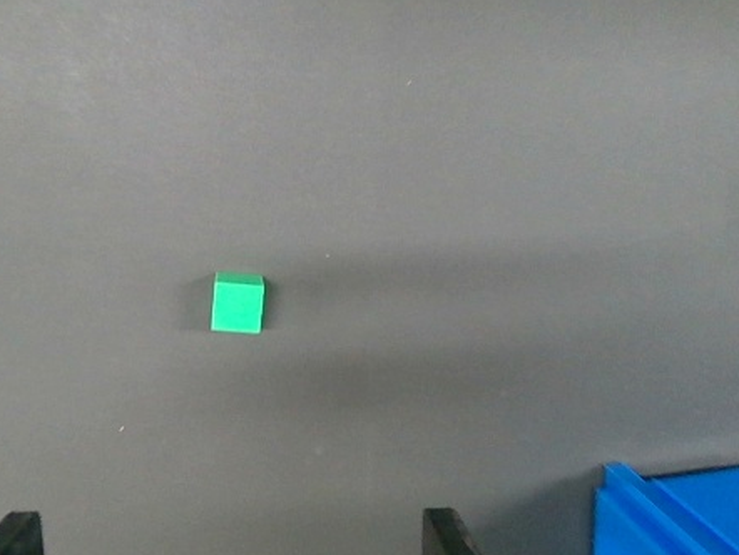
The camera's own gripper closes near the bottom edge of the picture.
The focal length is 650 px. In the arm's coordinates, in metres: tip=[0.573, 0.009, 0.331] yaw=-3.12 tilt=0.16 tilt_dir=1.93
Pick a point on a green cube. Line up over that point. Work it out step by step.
Green cube: at (239, 291)
Where the gripper would land: (238, 293)
Gap right in the picture: about 0.002 m
Gap up in the picture: about 0.001 m
Picture right, in the arm's axes = (cos(yaw), sin(yaw)) = (cos(-3.12), sin(-3.12)) = (-1.000, -0.022)
Picture up, in the arm's axes = (-sin(yaw), cos(yaw)) = (0.022, -1.000)
Move = gap right * picture right + gap up * picture up = 0.002 * (-1.000, -0.022) + 0.001 * (0.022, -1.000) = (-0.002, -0.001) m
Goal = tip + move = (0.573, 0.009) + (-0.002, -0.001) = (0.571, 0.008) m
Distance to move = sqrt((-0.002)^2 + (-0.001)^2) = 0.002 m
Already lined up (within 0.02 m)? 0.002 < 0.02, so yes
